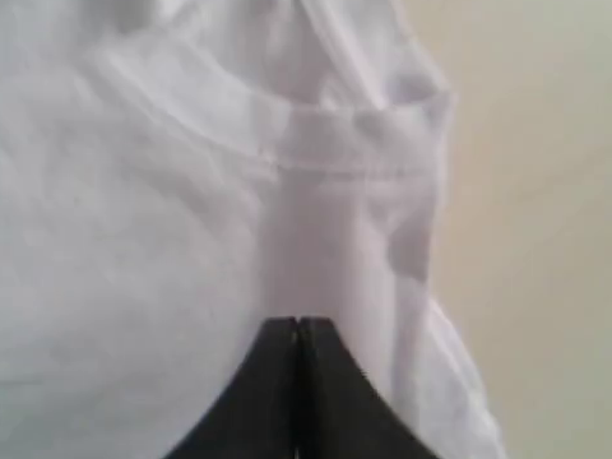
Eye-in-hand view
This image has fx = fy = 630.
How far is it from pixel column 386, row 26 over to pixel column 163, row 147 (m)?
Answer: approx. 0.092 meters
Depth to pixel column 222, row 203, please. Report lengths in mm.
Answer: approx. 222 millimeters
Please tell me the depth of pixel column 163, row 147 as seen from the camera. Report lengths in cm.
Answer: approx. 21.6 centimeters
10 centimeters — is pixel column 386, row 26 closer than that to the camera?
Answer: nope
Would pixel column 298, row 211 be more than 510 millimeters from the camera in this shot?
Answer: nope
